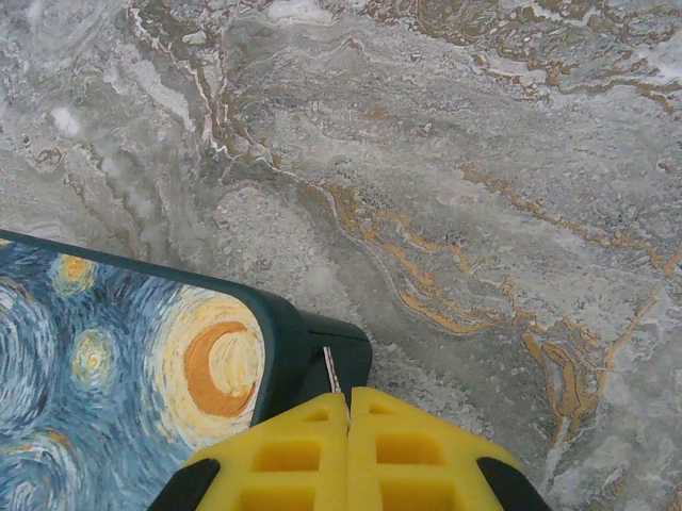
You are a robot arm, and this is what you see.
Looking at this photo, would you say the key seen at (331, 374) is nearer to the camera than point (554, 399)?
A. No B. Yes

B.

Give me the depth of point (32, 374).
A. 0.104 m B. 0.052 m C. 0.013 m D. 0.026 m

A.

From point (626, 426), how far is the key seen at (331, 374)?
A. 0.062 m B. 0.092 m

B.

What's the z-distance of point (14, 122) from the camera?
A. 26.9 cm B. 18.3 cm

A.

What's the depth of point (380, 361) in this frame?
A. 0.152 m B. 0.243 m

A.

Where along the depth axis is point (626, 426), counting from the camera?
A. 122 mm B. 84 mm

A.

